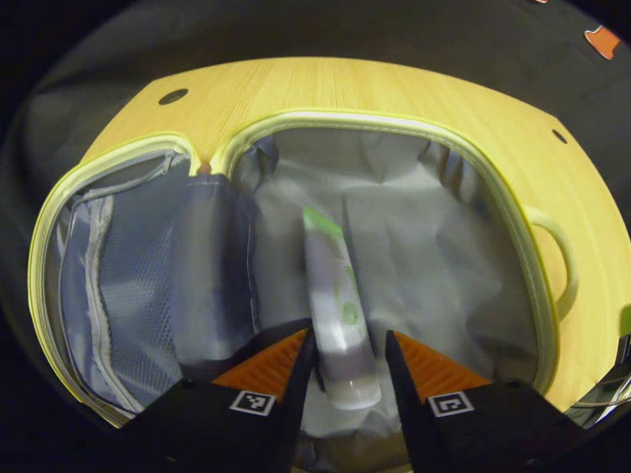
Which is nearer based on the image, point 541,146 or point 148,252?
point 148,252

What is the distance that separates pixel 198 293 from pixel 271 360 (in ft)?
0.167

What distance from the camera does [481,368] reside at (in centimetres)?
13.0

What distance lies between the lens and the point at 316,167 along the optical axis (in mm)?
204

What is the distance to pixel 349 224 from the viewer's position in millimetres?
193

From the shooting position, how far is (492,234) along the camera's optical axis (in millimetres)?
153

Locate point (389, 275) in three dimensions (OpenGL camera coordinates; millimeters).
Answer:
(56, -35, -175)

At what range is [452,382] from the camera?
0.071 m

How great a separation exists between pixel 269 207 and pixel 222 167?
0.065 meters

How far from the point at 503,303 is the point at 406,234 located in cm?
10.6

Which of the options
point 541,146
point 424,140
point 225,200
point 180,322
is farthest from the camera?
point 541,146

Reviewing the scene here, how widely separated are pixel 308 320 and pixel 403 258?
9.2 centimetres

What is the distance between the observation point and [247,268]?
0.513 feet

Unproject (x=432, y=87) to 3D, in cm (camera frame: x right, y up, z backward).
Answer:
(19.8, 30.5, -31.0)

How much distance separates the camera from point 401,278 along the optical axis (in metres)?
0.174

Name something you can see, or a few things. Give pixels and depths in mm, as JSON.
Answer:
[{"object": "suitcase", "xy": [518, 205], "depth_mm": 128}, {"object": "green-and-white tube", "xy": [337, 311], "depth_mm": 133}]

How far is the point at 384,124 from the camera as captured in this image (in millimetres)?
169
